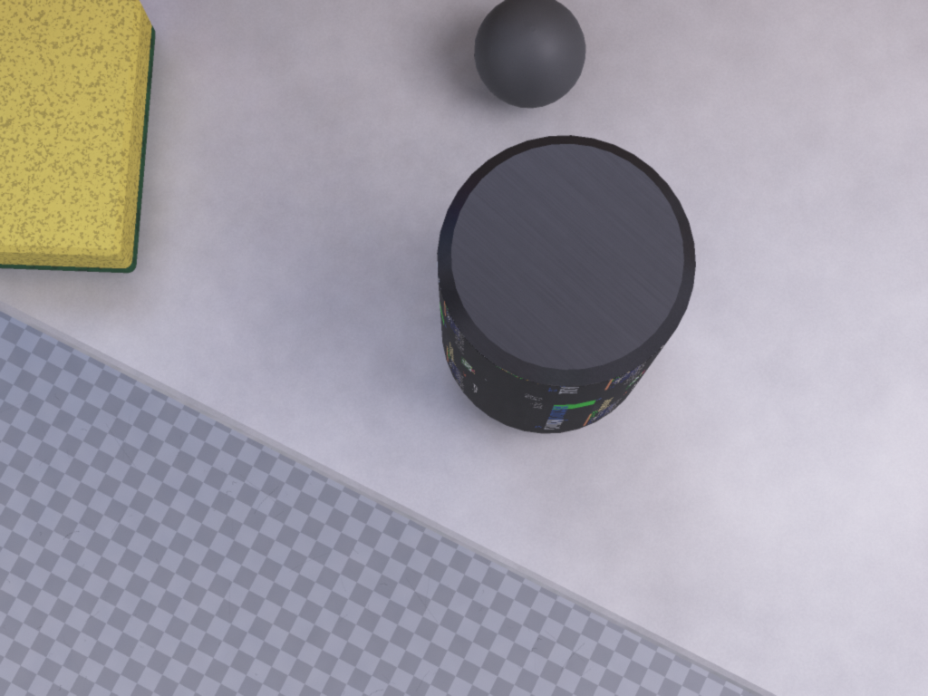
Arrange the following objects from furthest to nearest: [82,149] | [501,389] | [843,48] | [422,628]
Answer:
1. [422,628]
2. [843,48]
3. [82,149]
4. [501,389]

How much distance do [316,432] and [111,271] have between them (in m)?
0.094

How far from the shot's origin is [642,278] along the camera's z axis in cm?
41.2

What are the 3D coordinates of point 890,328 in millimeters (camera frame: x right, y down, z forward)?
(152, -7, 521)

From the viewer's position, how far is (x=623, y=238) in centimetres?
41.4

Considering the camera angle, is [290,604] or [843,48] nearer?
[843,48]

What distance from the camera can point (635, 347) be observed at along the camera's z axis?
40.8 cm

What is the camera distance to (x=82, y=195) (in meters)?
0.502

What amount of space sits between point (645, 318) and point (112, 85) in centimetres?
21.7

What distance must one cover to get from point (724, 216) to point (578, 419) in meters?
0.103

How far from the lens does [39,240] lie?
499 mm

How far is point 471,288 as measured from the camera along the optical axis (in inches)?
16.19

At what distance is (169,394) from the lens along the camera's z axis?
530 mm

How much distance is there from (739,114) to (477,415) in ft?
0.485

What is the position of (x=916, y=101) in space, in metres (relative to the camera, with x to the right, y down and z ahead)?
(0.167, -0.091, 0.538)

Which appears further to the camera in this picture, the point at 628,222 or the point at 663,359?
the point at 663,359

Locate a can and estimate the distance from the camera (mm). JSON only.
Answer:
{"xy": [560, 280], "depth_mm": 412}

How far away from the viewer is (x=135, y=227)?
0.522 meters
